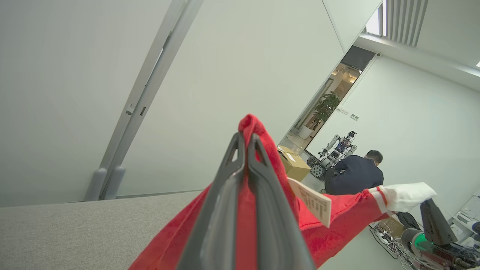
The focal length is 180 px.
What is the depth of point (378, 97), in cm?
335.4
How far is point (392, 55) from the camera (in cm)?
318.3
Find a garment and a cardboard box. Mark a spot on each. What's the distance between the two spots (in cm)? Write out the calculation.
Garment: at (360, 177), depth ≈ 207.7 cm
Cardboard box: at (297, 169), depth ≈ 140.2 cm
Difference across the image ≈ 99.2 cm
Depth difference = 207.7 - 140.2 = 67.5 cm
Straight-line distance = sqrt(difference across the image^2 + depth difference^2) = sqrt(99.2^2 + 67.5^2) = 120.0 cm
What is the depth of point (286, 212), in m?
0.061
